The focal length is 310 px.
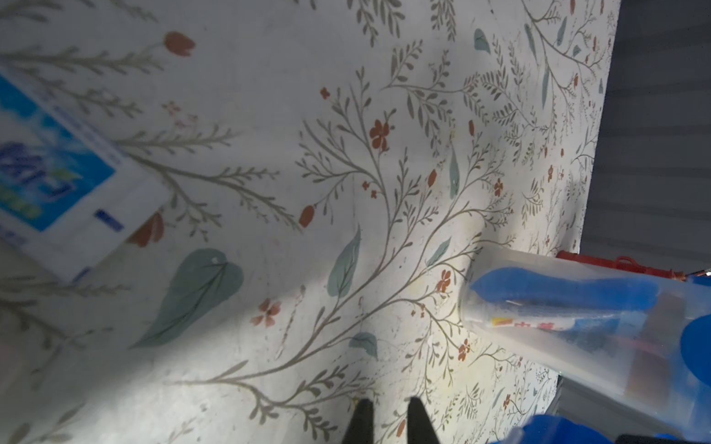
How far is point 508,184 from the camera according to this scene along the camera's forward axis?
24.9 cm

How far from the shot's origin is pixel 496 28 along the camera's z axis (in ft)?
0.656

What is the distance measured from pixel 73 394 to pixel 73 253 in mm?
37

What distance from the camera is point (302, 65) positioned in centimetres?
11.5

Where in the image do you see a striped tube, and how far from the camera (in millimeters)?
[533, 323], 186 millimeters

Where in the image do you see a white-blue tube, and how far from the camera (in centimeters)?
[29,155], 7.0 centimeters

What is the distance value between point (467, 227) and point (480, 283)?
3.9 cm

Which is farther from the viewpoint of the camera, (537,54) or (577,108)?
(577,108)

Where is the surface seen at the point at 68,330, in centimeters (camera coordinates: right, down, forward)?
(-7.2, 2.6, 8.3)

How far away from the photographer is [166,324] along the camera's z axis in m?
0.097

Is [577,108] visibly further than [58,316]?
Yes

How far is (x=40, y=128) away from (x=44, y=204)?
15mm

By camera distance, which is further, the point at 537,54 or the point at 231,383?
the point at 537,54

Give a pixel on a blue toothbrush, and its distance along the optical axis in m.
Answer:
(566,288), 0.179 m

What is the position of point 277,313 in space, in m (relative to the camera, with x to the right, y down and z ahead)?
(-0.030, 0.034, 0.121)

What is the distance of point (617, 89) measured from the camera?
0.465m

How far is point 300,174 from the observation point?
12.0 centimetres

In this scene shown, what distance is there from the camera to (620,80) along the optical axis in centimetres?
46.1

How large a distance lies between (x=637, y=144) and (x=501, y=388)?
429 millimetres

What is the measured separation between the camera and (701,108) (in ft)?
1.299
